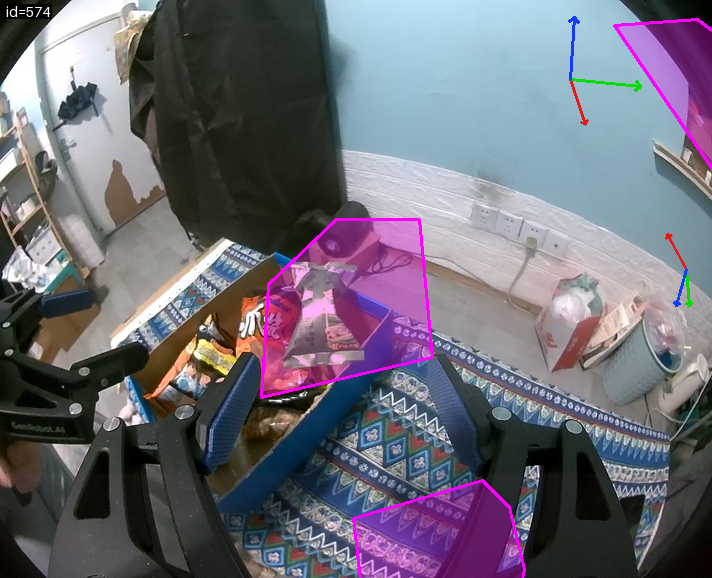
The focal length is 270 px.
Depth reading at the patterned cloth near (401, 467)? about 27.8 cm
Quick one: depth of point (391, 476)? about 27.0 cm
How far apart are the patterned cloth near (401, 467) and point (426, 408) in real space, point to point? about 8.6 cm
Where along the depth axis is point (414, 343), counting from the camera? about 38.9 cm
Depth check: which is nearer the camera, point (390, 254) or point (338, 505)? point (338, 505)
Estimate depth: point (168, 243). about 145.4 cm
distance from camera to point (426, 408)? about 32.6 cm
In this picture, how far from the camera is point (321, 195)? about 95.4 cm
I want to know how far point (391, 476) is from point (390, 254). about 92.1 cm
